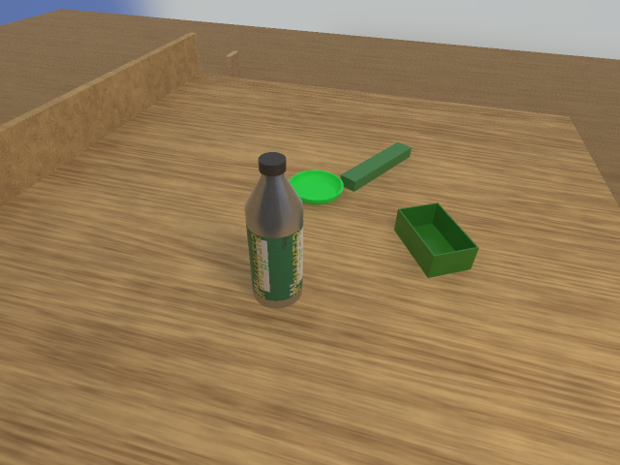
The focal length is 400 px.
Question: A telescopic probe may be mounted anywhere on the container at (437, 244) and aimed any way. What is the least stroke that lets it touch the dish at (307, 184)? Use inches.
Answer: 5

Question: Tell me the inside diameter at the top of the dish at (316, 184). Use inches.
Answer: 4

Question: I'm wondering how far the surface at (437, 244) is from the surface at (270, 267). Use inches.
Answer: 12

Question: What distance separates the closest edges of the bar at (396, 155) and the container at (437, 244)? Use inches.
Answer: 5

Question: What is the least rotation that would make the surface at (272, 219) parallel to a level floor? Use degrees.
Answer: 64

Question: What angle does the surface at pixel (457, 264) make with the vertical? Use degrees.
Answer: 0

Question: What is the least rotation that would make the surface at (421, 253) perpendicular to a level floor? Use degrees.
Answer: 0

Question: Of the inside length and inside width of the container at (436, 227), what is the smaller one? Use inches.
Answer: 3

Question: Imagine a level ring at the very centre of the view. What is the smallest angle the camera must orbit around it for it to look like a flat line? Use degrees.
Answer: 39

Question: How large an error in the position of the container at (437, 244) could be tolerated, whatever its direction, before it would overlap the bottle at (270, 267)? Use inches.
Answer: 7

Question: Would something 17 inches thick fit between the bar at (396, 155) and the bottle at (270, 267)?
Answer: no

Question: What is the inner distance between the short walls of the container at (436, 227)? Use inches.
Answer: 4

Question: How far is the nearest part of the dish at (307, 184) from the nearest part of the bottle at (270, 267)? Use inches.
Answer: 6

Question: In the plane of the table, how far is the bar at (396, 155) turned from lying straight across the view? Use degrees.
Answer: 47

